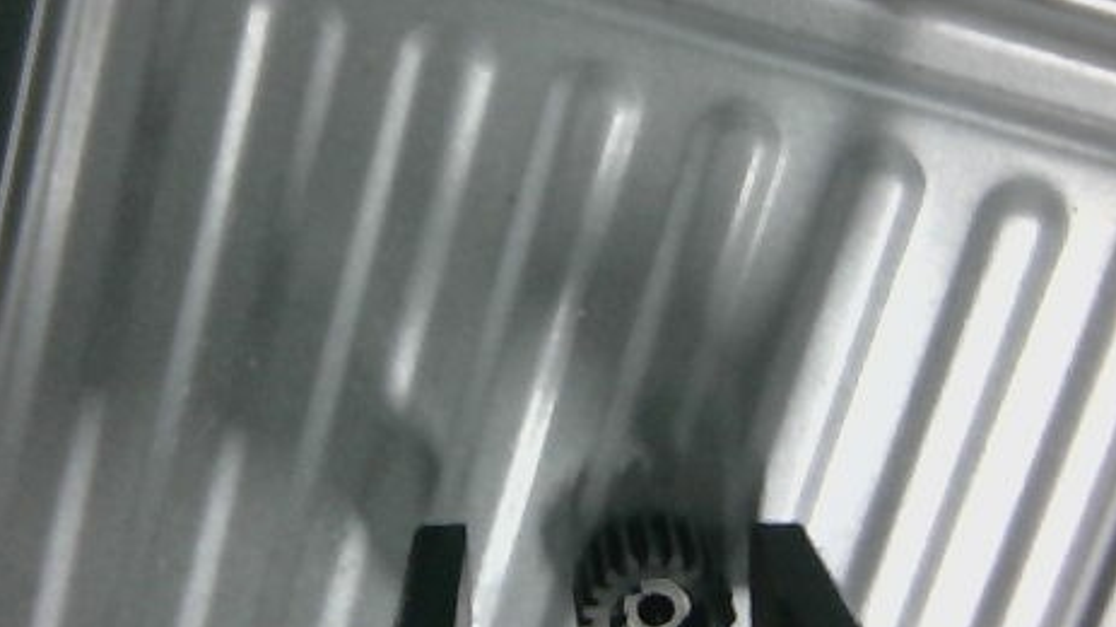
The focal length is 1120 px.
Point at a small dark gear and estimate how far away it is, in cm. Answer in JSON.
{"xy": [625, 572], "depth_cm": 15.0}
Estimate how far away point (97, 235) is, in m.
0.152
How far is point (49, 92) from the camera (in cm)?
14.9
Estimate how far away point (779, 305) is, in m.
0.155
